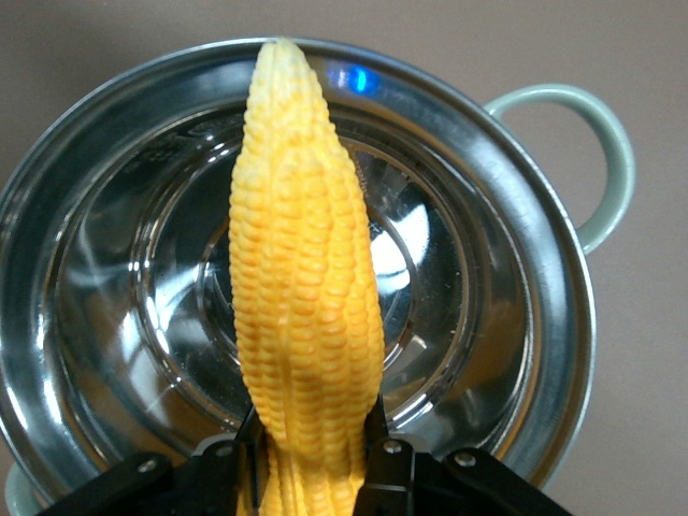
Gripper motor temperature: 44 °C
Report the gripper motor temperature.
44 °C

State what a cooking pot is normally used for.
Cooking food, such as boiling or stewing.

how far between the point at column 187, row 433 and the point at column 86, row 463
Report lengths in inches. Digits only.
1.9

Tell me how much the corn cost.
Can't tell the price from the photo.

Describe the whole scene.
A black gripper holds a yellow ear of corn over a shiny, round metal vessel. The vessel has a pale green loop handle at the upper right and sits on a plain, brownish-grey surface. A blue light is reflected near the top of its rim.

